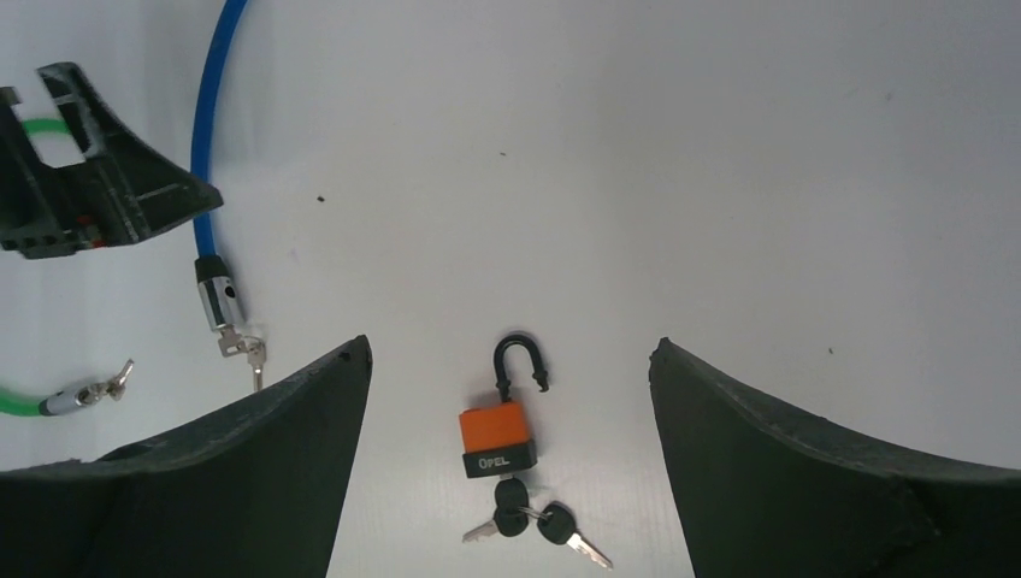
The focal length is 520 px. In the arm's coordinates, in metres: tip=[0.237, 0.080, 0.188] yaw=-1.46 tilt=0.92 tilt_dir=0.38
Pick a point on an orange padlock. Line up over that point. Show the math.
Orange padlock: at (496, 436)
Spot straight below the gripper: (609, 309)
Error right in the picture ≈ -0.067 m
Error up in the picture ≈ -0.079 m
Picture right, in the arm's axes = (cos(yaw), sin(yaw)) = (cos(-1.46), sin(-1.46)) = (0.111, -0.994)
Picture up, in the arm's axes = (-sin(yaw), cos(yaw)) = (0.994, 0.111)
Move = error right × picture right + error up × picture up = -0.067 × (0.111, -0.994) + (-0.079) × (0.994, 0.111) = (-0.086, 0.058) m
Target = tip + move = (0.237, 0.080) + (-0.086, 0.058) = (0.151, 0.138) m
Distance to move = √((-0.086)² + 0.058²) = 0.104 m
Lined up already (within 0.02 m)? 0.104 ≥ 0.02, so no
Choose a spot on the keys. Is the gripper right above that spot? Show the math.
Keys: at (558, 524)
Spot straight below the gripper: (609, 309)
Error right in the picture ≈ -0.030 m
Error up in the picture ≈ -0.136 m
Picture right, in the arm's axes = (cos(yaw), sin(yaw)) = (cos(-1.46), sin(-1.46)) = (0.111, -0.994)
Picture up, in the arm's axes = (-sin(yaw), cos(yaw)) = (0.994, 0.111)
Move = error right × picture right + error up × picture up = -0.030 × (0.111, -0.994) + (-0.136) × (0.994, 0.111) = (-0.139, 0.015) m
Target = tip + move = (0.237, 0.080) + (-0.139, 0.015) = (0.098, 0.095) m
Distance to move = √((-0.139)² + 0.015²) = 0.140 m
Lined up (within 0.02 m)? 0.140 ≥ 0.02, so no
